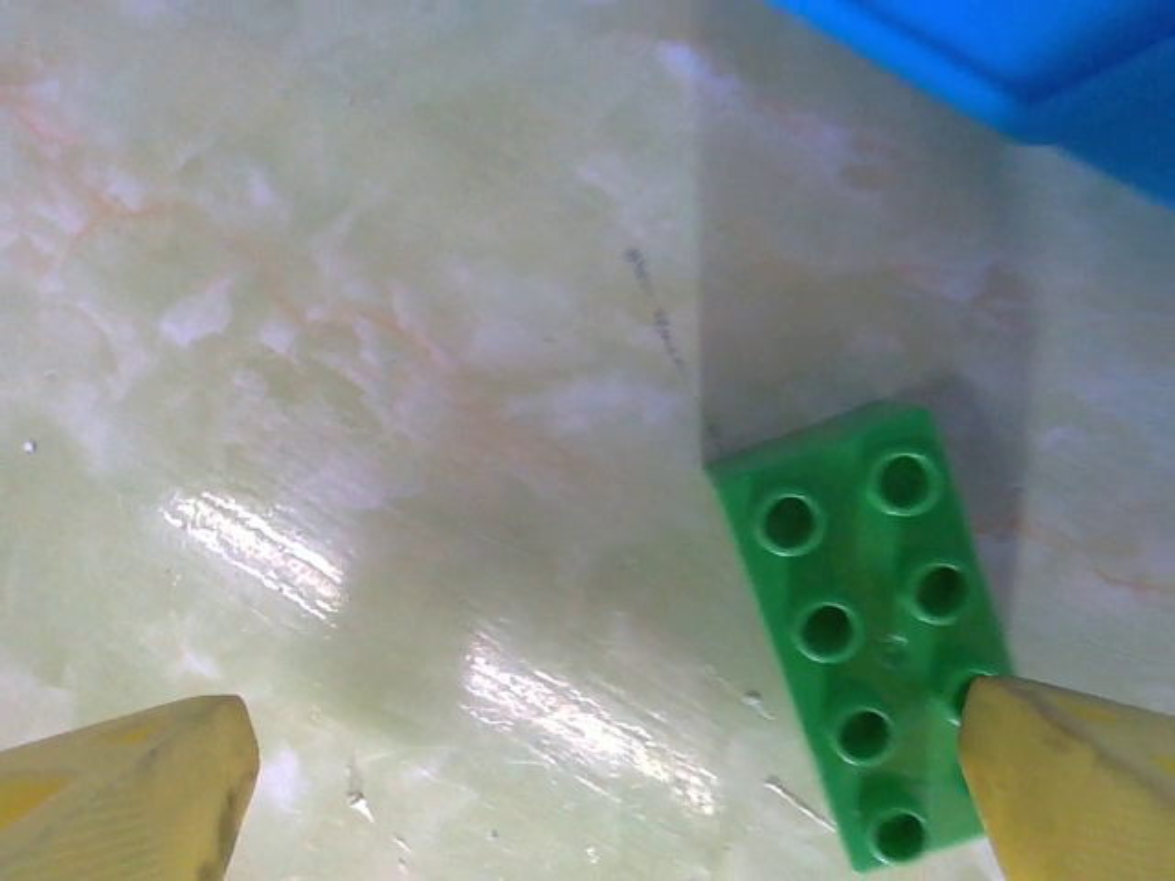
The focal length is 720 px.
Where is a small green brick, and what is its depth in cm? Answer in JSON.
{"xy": [847, 518], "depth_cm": 9.8}
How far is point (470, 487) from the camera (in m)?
0.12
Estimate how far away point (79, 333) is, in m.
0.12
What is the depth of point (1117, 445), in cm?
11.6
